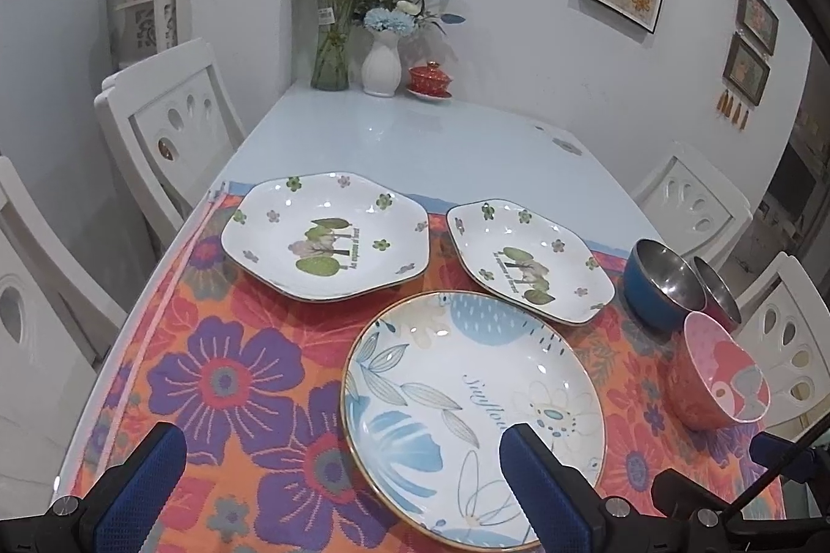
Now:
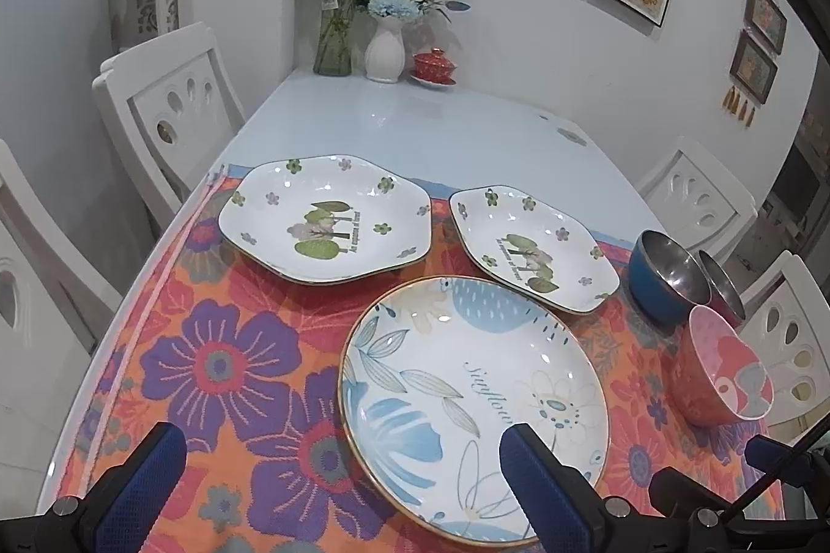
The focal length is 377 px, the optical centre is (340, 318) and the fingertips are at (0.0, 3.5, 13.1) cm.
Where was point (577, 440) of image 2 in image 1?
[574, 448]
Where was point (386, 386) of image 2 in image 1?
[387, 399]
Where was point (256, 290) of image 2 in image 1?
[259, 307]
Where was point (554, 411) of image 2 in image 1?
[551, 420]
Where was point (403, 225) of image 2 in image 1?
[401, 241]
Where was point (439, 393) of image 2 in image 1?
[438, 405]
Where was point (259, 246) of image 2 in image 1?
[260, 263]
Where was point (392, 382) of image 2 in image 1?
[393, 395]
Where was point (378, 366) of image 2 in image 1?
[379, 380]
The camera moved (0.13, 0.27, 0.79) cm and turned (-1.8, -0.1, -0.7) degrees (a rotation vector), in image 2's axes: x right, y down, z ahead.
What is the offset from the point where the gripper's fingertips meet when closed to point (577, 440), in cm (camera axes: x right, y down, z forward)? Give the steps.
In image 1: (574, 448)
Lens distortion: too large to triangulate
Estimated depth ≈ 22.0 cm
Right of the camera ≈ 16.9 cm
Down from the camera ≈ 8.8 cm
From the fingertips = (right, down, depth) - fingertips = (16.9, 8.8, 22.0) - (0.0, 3.5, 13.1) = (16.9, 5.3, 8.9) cm
Is that point where the fingertips would close? no
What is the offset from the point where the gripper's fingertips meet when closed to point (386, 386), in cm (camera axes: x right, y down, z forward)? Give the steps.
In image 1: (387, 399)
Lens distortion: small
Without the rotation = (387, 399) rotated by (1.8, 0.1, 0.7) degrees = (386, 387)
Disparity in y = 387 - 386 = 1 px, too small to triangulate
Estimated depth ≈ 24.3 cm
Right of the camera = (x - centre x) × depth / focal length = (386 - 340) × 24.3 / 377 = 3.0 cm
Down from the camera = (y - centre y) × depth / focal length = (386 - 318) × 24.3 / 377 = 4.4 cm
From the fingertips = (right, down, depth) - fingertips = (3.0, 4.4, 24.3) - (0.0, 3.5, 13.1) = (3.0, 0.9, 11.2) cm
Is that point where the fingertips would close? no
